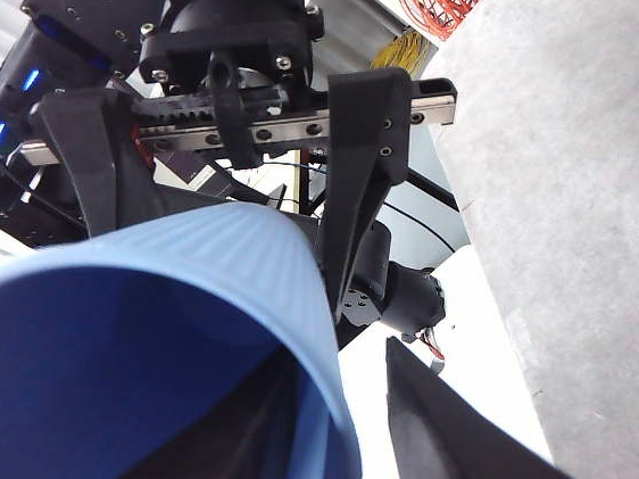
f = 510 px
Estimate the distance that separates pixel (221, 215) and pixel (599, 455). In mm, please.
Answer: approx 307 mm
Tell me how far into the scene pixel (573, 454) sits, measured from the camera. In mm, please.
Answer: I'd estimate 331 mm.
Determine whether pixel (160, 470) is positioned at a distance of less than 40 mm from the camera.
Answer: No.
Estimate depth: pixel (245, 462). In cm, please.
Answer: Approximately 7.8 cm.
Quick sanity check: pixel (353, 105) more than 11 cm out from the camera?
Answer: Yes.
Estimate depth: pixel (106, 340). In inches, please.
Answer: Looks like 5.4 in.
